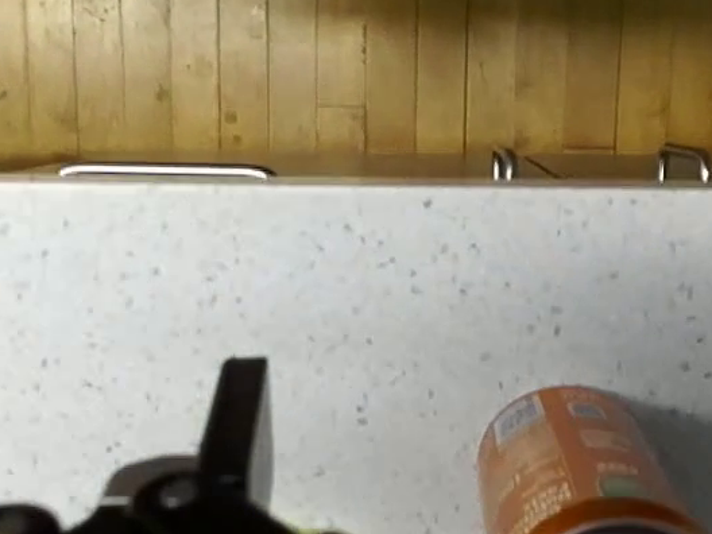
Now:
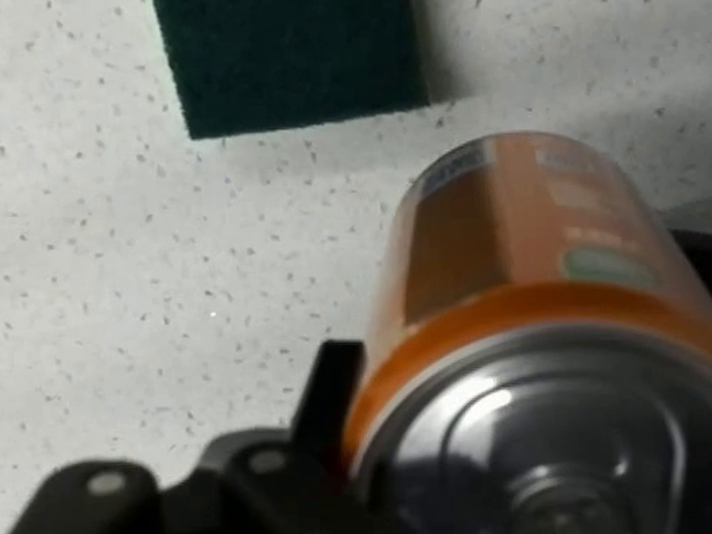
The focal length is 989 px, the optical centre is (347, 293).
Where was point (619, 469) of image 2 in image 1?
moved
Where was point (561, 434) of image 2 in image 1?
moved
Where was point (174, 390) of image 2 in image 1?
out of view
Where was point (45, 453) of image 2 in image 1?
out of view
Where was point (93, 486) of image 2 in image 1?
on the gripper
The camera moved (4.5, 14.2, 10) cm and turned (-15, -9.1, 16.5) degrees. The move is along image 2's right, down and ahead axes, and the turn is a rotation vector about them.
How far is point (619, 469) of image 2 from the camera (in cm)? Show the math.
Same point in image 1: it moved, so can't triangulate
Depth by eye ≈ 12.6 cm
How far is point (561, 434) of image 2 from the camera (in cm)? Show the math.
Same point in image 1: it moved, so can't triangulate
Depth by eye ≈ 12.6 cm
